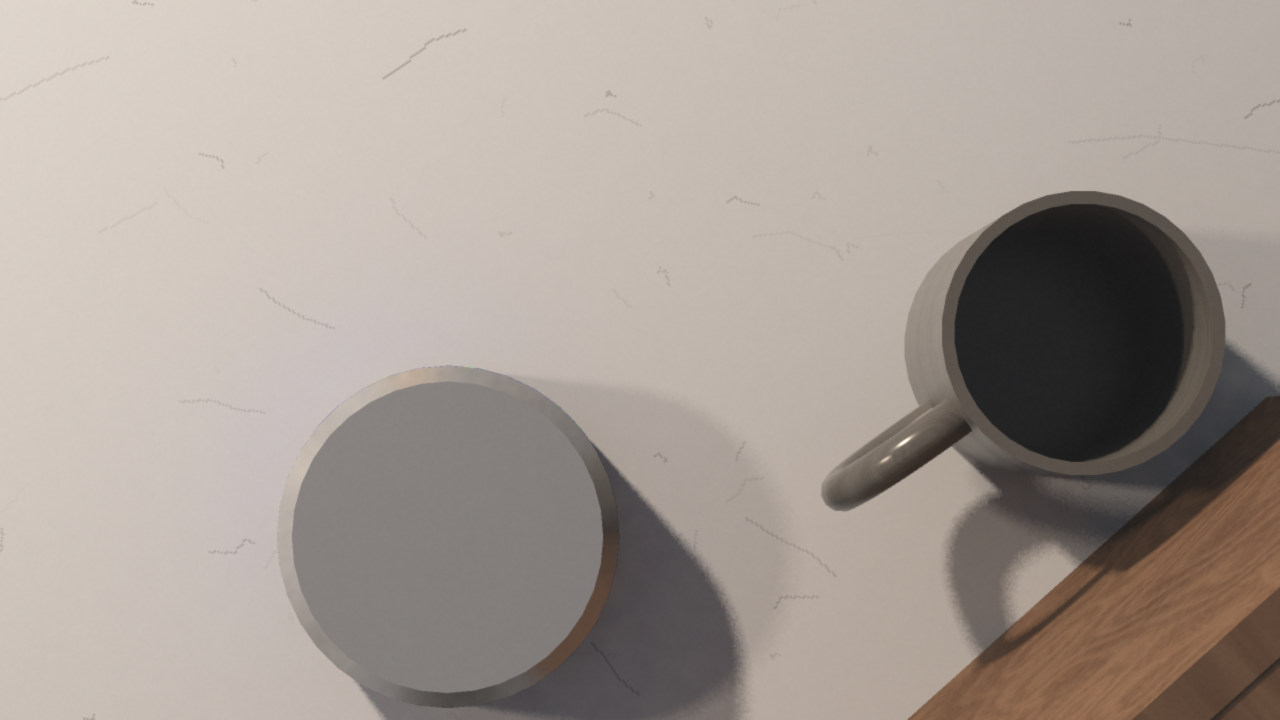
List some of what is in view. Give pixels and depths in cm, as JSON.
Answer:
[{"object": "mug", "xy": [1052, 347], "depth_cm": 88.3}]

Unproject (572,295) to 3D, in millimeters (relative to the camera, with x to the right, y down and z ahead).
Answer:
(-17, -17, 885)

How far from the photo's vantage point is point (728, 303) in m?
0.886

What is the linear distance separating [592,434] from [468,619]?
6.6 centimetres

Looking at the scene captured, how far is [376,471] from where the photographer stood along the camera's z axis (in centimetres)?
84.8

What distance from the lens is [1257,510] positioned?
0.742 metres

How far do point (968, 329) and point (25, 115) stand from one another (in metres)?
0.249

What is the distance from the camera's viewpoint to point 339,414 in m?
0.850

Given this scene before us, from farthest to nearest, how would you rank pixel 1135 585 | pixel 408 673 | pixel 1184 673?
1. pixel 408 673
2. pixel 1135 585
3. pixel 1184 673

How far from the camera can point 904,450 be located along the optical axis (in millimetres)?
805

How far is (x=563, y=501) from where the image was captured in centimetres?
84.9

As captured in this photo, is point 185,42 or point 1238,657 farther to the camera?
point 185,42

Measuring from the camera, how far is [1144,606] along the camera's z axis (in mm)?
747

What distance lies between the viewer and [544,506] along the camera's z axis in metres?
0.848

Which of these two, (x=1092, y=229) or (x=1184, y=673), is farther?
(x=1092, y=229)

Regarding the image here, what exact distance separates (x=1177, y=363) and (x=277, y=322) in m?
0.230

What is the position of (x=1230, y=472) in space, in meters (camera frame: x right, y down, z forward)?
(0.141, 0.027, 0.821)

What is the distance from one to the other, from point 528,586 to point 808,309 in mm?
106
